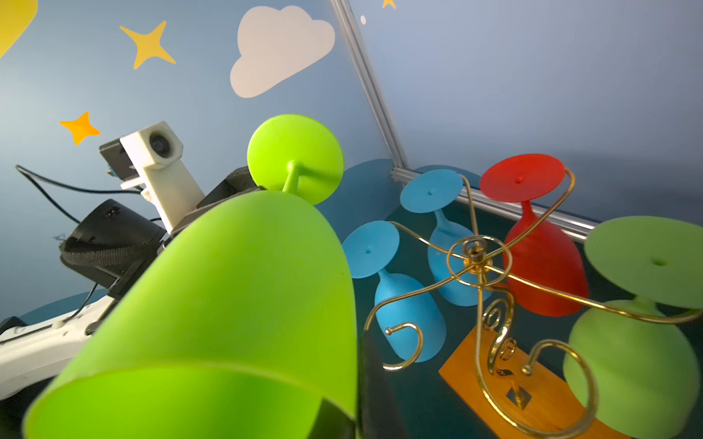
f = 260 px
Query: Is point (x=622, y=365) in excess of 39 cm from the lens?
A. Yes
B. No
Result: B
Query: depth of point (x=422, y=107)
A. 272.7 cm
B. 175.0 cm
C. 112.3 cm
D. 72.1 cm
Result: D
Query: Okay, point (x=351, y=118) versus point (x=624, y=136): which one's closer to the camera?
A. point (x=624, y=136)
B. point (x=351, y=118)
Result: A
